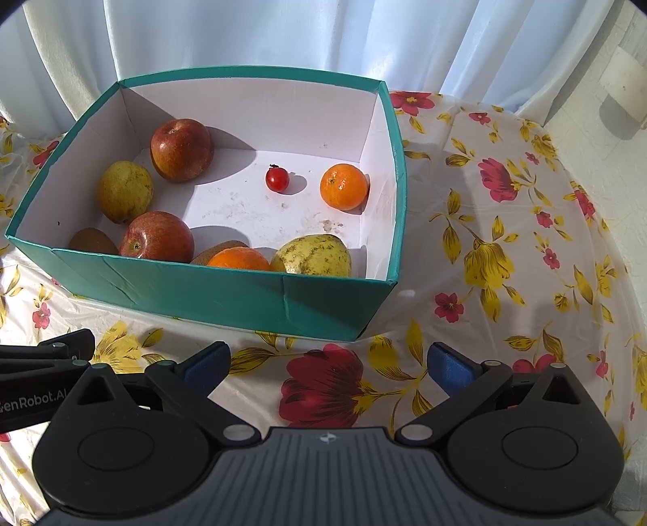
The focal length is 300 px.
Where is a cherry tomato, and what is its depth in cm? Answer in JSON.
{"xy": [277, 178], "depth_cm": 28.1}
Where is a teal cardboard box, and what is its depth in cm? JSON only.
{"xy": [227, 291], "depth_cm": 15.8}
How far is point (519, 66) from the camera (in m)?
0.35
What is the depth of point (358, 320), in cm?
18.6
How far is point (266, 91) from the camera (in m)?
0.25
